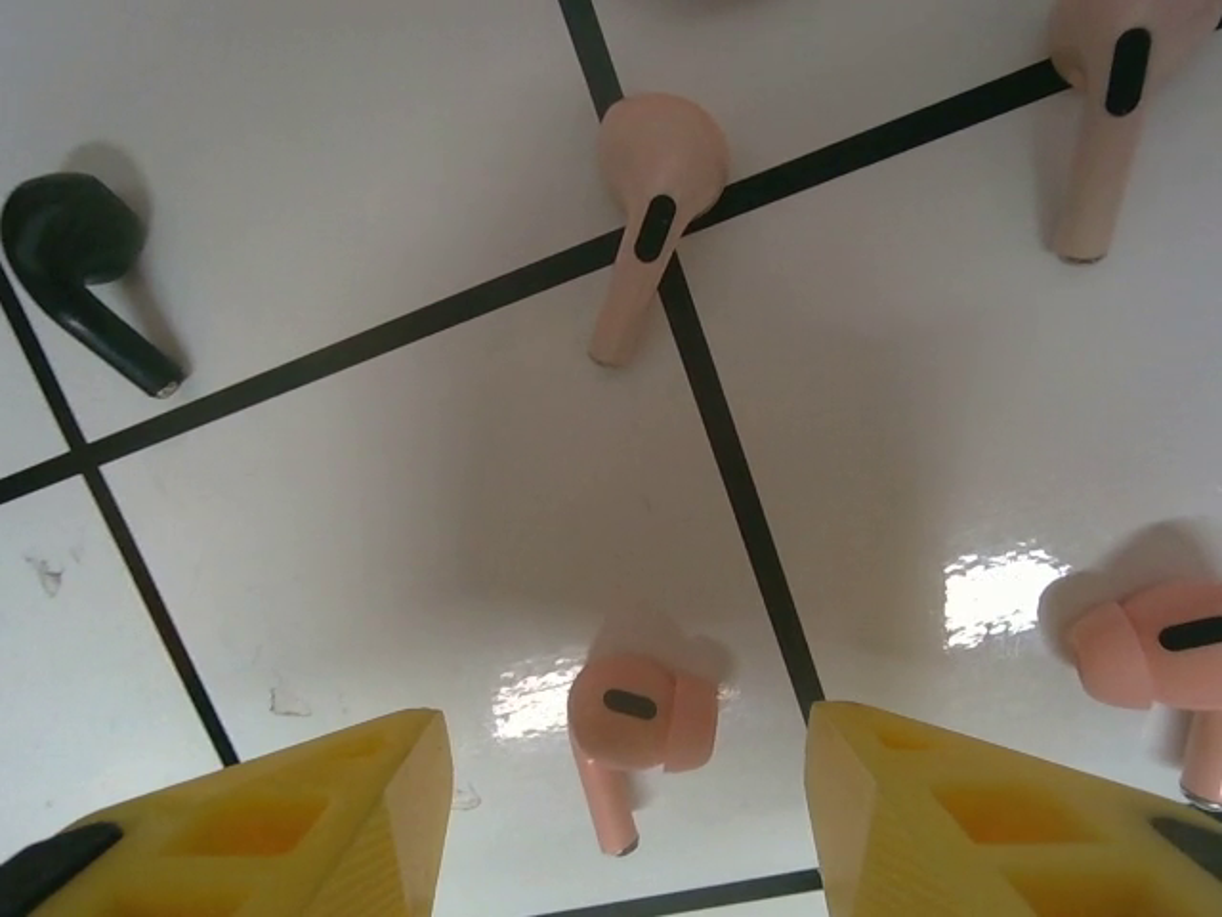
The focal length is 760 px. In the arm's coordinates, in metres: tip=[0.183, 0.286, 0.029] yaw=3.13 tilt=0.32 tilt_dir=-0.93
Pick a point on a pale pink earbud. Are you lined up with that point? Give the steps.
Pale pink earbud: pixel (663, 153)
Spot straight below the gripper: (640, 704)
Offset right in the picture: about 0.004 m
Offset up in the picture: about 0.070 m
Picture right, in the arm's axes = (cos(yaw), sin(yaw)) = (cos(3.13), sin(3.13)) = (-1.000, 0.012)
Picture up, in the arm's axes = (-sin(yaw), cos(yaw)) = (-0.012, -1.000)
Move = offset right * picture right + offset up * picture up = 0.004 * (-1.000, 0.012) + 0.070 * (-0.012, -1.000) = (-0.005, -0.070) m
New position = tip + move = (0.183, 0.286) + (-0.005, -0.070) = (0.178, 0.216) m
Distance to move = sqrt((-0.005)^2 + (-0.070)^2) = 0.070 m
Lined up (within 0.02 m)? 0.070 >= 0.02, so no
